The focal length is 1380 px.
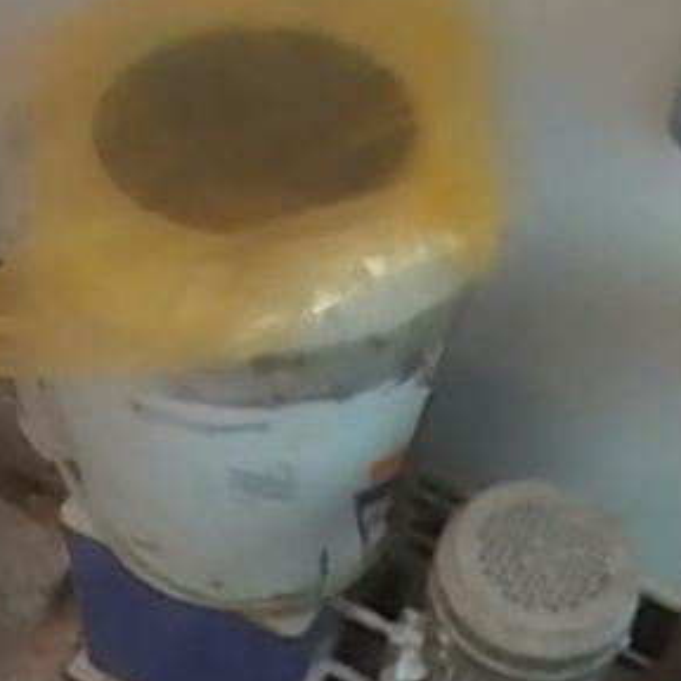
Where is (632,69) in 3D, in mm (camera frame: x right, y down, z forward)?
(222, -206, 1100)

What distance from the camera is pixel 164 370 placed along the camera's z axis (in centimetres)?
91.0

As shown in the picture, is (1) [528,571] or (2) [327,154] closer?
(2) [327,154]

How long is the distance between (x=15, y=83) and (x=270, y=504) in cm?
39.9

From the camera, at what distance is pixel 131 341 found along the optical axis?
0.90 metres

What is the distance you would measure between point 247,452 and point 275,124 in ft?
0.79

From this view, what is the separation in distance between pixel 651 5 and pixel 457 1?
14.1 cm

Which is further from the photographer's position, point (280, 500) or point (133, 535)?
point (133, 535)

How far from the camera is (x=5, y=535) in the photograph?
171.4cm

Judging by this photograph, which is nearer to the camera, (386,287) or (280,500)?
(386,287)

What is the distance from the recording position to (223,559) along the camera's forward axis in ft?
3.82

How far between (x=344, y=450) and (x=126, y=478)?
0.20 meters

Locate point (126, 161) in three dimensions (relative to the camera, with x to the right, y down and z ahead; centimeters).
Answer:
(-16.5, -13.7, 106.6)

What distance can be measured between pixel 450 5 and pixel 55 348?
1.265ft

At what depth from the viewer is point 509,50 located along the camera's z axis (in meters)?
1.08

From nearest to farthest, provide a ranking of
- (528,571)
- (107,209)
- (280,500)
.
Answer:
(107,209) < (280,500) < (528,571)

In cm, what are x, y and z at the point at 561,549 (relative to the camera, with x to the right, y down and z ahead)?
(18.8, 17.9, 118.3)

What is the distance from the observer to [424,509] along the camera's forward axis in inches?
58.06

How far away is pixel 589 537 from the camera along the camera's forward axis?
118.2 cm

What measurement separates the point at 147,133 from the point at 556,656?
54.8 centimetres

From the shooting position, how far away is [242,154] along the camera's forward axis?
1049 mm

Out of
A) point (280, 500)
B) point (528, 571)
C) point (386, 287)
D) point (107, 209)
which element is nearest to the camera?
point (386, 287)

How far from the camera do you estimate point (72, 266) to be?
3.165ft
